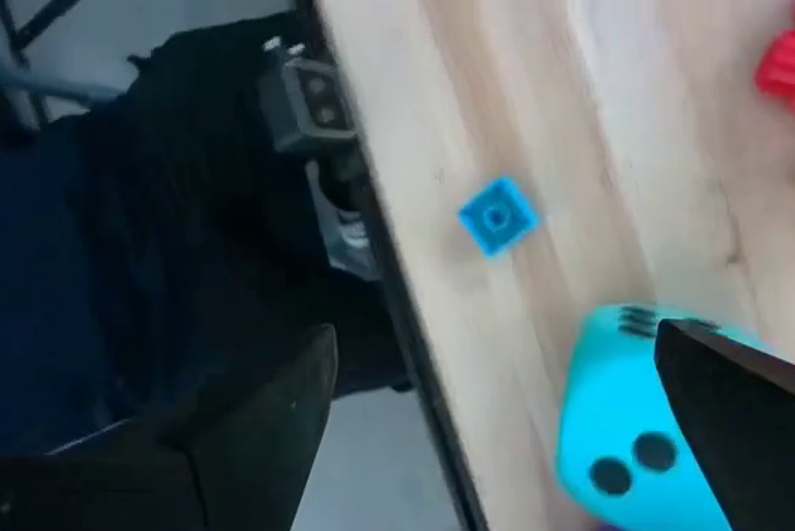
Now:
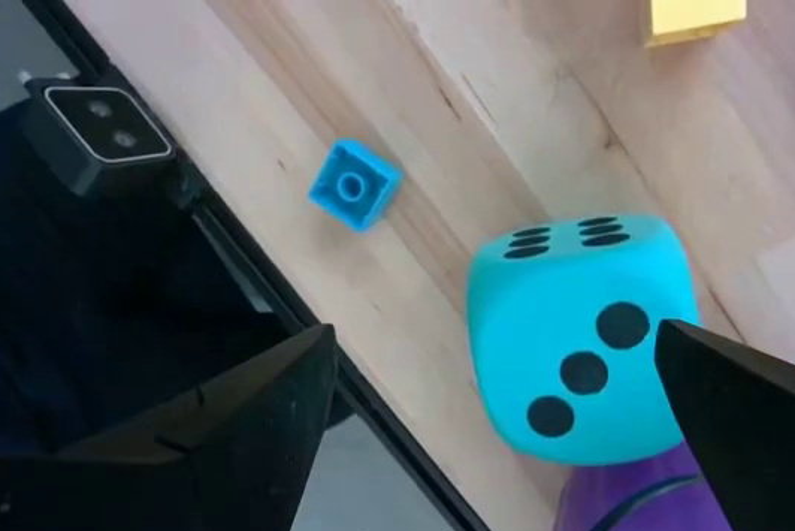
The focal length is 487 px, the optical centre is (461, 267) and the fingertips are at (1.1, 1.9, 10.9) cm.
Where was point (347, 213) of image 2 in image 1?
[483, 237]
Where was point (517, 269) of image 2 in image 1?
[625, 344]
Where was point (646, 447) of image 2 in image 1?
out of view
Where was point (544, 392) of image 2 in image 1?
[613, 454]
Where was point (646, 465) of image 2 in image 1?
out of view
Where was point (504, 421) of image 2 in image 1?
[569, 467]
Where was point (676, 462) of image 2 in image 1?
out of view
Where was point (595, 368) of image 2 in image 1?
[664, 451]
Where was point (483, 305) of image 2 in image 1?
[585, 364]
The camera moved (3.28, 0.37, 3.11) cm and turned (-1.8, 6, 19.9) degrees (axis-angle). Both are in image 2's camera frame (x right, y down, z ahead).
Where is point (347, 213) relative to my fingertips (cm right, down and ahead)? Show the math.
Match in image 1: (483, 237)
Lens distortion: small
With the camera's turn undone = (483, 237) rotated by (1.8, -6, -19.9) degrees = (419, 225)
Shift in x = 419 - 347 = 72 px
Pixels from centre = 419 - 461 = -42 px
Depth = (focal length × move right - pixels from centre × move ahead) / shift = (487 × 3.28 - (-42) × 3.11) / 72 = (1597.36 - (-130.62)) / 72 = 1727.98 / 72 = 24.0 cm
Right of the camera = (x - centre x) × depth / focal length = (347 - 461) × 24.0 / 487 = -5.6 cm
Down from the camera = (y - centre y) × depth / focal length = (213 - 267) × 24.0 / 487 = -2.7 cm
Offset = (right, down, depth) - fingertips = (-5.6, -2.7, 24.0) - (1.1, 1.9, 10.9) = (-6.7, -4.6, 13.1) cm
Would closing now pinch that exact spot? no
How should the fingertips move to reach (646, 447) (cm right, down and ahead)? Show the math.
Match in image 1: out of view, so can't triangulate
Estimated depth ≈ 17.2 cm
Right of the camera = (x - centre x) × depth / focal length = (646 - 461) × 17.2 / 487 = 6.5 cm
Down from the camera = (y - centre y) × depth / focal length = (447 - 267) × 17.2 / 487 = 6.4 cm
Offset = (right, down, depth) - fingertips = (6.5, 6.4, 17.2) - (1.1, 1.9, 10.9) = (5.4, 4.5, 6.3) cm
Would closing now pinch that exact spot? no
